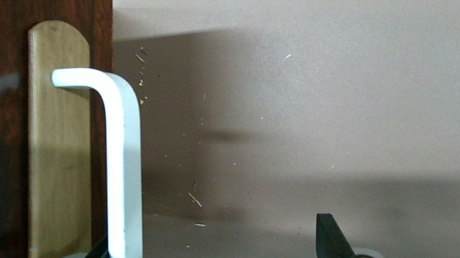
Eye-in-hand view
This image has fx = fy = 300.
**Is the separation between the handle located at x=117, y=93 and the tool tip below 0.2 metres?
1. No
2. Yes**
2

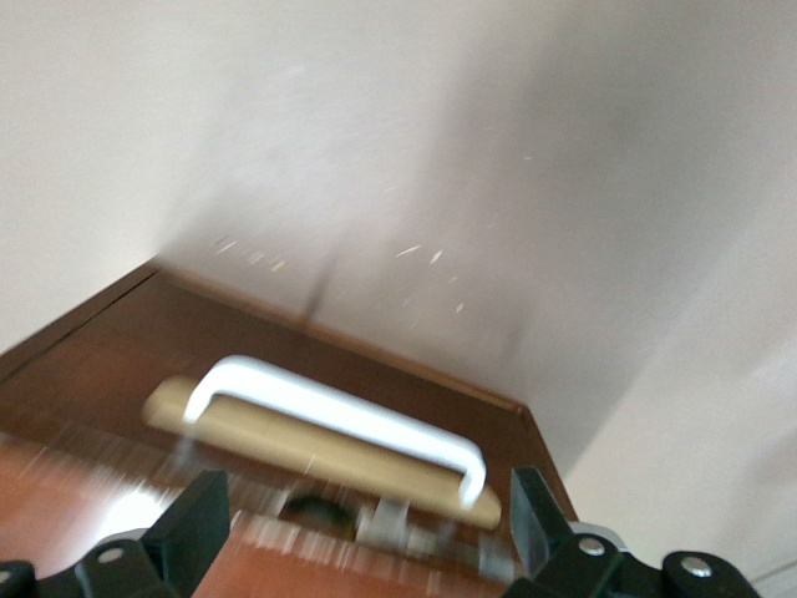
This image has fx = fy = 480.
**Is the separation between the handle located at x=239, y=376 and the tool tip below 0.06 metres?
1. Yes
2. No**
2

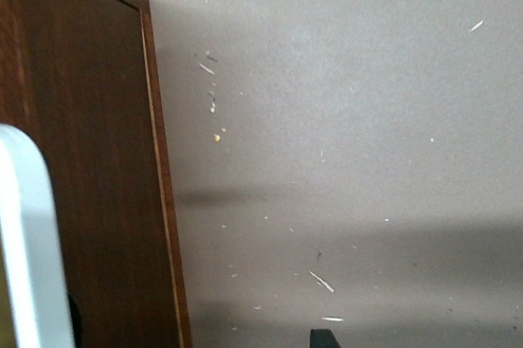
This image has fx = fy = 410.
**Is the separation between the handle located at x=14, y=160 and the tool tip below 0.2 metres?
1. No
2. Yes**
2

